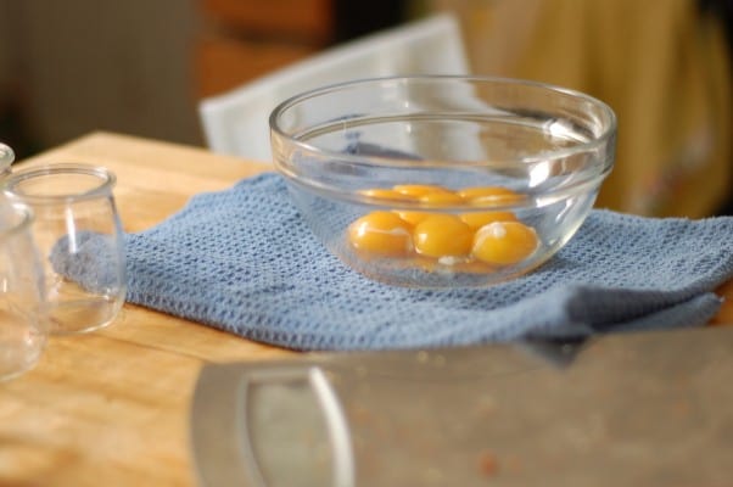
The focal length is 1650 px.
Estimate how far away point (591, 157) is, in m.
0.93
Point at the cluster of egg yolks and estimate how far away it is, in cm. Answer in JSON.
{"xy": [446, 227], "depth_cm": 93.6}
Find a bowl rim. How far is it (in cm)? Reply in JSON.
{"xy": [441, 162], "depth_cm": 89.7}
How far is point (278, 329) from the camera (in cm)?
89.6
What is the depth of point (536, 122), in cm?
106.3
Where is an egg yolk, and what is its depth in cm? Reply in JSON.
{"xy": [504, 242], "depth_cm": 93.9}
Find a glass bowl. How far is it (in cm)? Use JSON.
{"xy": [442, 173], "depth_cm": 90.6}
